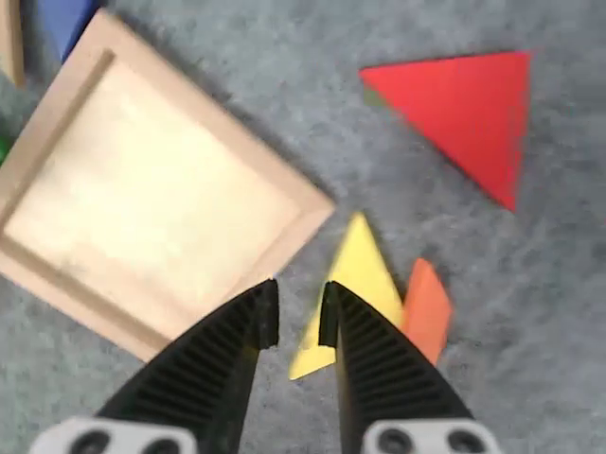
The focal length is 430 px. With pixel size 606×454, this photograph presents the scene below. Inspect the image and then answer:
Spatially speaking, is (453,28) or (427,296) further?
(427,296)

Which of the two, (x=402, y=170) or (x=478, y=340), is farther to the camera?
(x=478, y=340)

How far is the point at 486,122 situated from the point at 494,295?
0.292ft

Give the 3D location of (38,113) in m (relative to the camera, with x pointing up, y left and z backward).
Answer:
(0.048, 0.116, -0.182)

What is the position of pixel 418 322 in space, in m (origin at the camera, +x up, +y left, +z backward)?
(-0.047, -0.053, -0.212)

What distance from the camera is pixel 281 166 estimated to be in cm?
18.6

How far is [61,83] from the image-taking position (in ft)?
0.582

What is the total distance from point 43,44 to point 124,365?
158 millimetres

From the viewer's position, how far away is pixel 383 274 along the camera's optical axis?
0.682ft

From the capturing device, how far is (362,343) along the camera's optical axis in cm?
10.3

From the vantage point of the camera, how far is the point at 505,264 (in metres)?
0.215

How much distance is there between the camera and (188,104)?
17.6 cm

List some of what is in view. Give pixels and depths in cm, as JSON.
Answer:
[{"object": "red triangle", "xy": [463, 103], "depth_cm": 18.5}, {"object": "yellow triangle", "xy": [354, 275], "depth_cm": 20.7}]

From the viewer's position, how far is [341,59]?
0.181 m

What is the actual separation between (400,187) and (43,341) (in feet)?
0.647

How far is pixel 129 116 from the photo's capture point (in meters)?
0.184

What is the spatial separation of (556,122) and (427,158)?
5.9 cm

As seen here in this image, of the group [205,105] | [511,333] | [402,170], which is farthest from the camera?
[511,333]
